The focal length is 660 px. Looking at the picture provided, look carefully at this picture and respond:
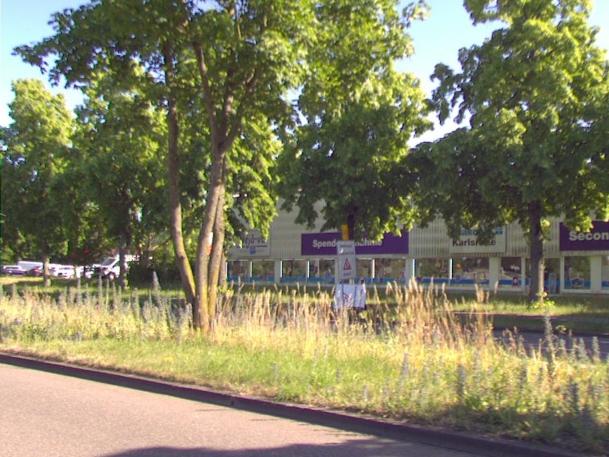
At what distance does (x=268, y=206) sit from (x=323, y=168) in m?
10.1

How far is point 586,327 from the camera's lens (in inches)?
832

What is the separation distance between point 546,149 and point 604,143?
2384 mm

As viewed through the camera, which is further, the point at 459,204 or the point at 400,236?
the point at 400,236

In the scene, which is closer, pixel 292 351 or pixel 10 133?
pixel 292 351

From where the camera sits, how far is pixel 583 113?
25106 millimetres

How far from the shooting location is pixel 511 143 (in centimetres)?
2335

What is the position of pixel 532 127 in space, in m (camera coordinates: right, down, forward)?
(9.37, -4.01, 26.86)

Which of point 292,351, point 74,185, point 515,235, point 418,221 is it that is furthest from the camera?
point 74,185

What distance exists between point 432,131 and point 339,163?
4.85m

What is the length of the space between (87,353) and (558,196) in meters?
18.7

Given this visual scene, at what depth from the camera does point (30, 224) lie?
2093 inches

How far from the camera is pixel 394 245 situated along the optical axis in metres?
41.5

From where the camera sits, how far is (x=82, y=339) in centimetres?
1222

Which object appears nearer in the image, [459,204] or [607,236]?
[459,204]

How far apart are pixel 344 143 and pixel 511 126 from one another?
986 cm

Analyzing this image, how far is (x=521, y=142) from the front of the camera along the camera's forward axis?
23.5 m

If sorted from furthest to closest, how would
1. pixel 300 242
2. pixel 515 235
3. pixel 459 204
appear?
pixel 300 242 > pixel 515 235 > pixel 459 204

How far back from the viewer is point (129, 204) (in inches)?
1857

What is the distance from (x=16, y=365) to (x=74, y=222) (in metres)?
36.8

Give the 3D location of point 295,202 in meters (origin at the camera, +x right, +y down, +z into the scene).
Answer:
(-0.35, -1.15, 30.06)

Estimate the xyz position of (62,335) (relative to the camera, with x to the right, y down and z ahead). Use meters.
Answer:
(-4.35, 1.89, 12.14)

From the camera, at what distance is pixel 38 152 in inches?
2004
